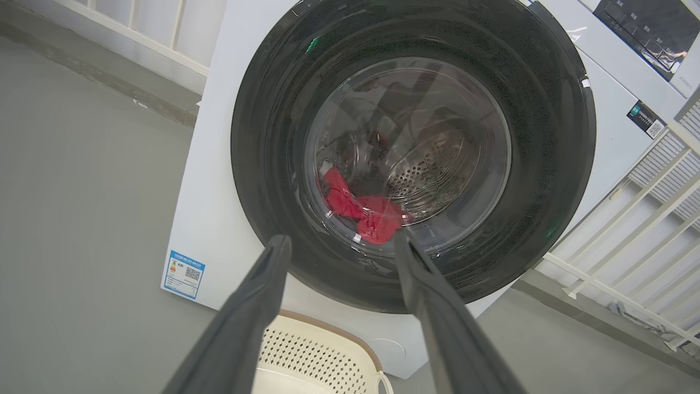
Is the white railing located at 645,219 at less than 75 centimetres from the camera? Answer: No.
Which is closer to where the photo was taken from, the clothes located at 372,210 or pixel 590,48? Answer: Pixel 590,48 is closer.
Let me know the depth of the door located at 547,164. Answer: 32.8 centimetres or so.
how far away is pixel 162,319 from the camera in this shot Answer: Around 46.5 centimetres.
